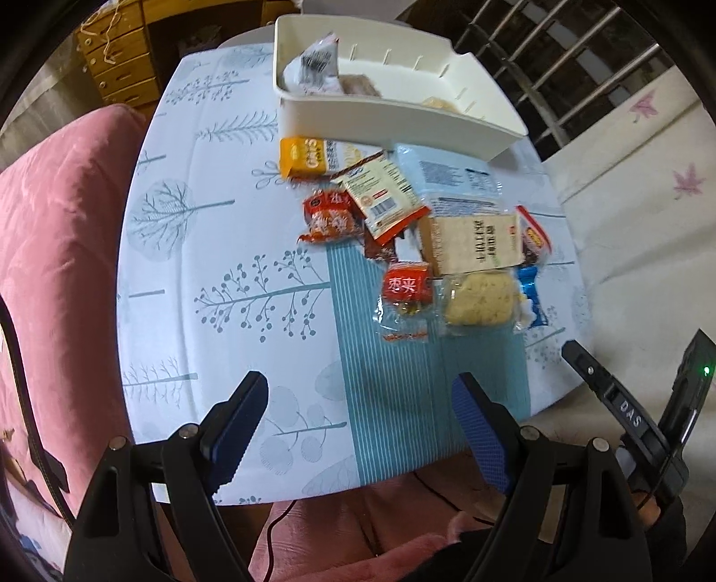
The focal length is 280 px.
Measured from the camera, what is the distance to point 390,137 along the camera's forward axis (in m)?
0.276

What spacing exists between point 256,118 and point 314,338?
0.286m

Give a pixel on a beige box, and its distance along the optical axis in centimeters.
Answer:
(474, 241), 27.3 centimeters

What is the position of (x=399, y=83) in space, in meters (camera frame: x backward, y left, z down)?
(-0.343, -0.073, -0.361)

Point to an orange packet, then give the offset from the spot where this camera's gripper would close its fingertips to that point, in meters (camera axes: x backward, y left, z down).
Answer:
(308, 156), offset (-0.124, 0.048, -0.187)

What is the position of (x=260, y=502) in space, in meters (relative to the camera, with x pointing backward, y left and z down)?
(-0.204, 0.093, 0.194)

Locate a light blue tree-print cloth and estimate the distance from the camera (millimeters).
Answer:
(214, 250), 242 millimeters

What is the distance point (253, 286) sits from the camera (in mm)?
246

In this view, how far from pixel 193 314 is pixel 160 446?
0.191m

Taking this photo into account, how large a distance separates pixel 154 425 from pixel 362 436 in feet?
0.681

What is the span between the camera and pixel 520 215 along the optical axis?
0.289 m

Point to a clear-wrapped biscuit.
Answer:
(479, 298)

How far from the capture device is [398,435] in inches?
9.82

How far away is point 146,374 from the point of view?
0.664 feet

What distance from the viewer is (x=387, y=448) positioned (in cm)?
24.4

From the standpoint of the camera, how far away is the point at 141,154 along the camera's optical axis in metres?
0.233

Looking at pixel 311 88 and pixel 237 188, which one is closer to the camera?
pixel 311 88

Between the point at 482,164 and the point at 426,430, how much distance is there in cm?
34.3

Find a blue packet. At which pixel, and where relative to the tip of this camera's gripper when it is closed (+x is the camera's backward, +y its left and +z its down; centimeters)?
(530, 286), offset (-15.1, -21.0, -5.5)

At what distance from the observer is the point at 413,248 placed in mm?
261

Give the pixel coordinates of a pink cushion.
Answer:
(58, 232)

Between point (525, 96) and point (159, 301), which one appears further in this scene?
point (525, 96)

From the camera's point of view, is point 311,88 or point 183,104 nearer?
point 311,88
